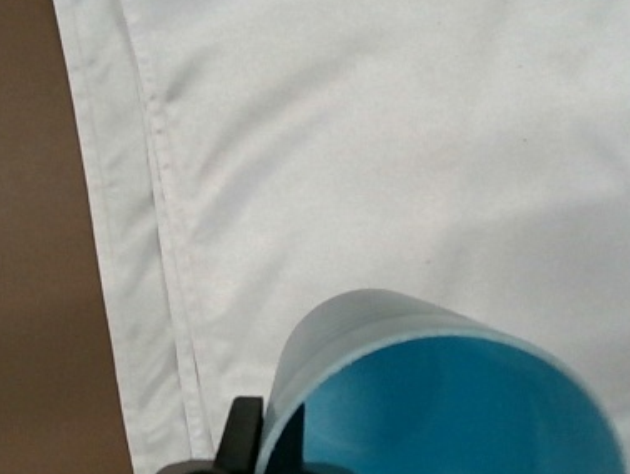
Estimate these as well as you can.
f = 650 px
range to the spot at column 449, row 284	43 cm
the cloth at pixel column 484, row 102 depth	42 cm
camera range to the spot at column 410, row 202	43 cm
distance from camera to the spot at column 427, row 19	41 cm
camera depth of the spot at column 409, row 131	42 cm
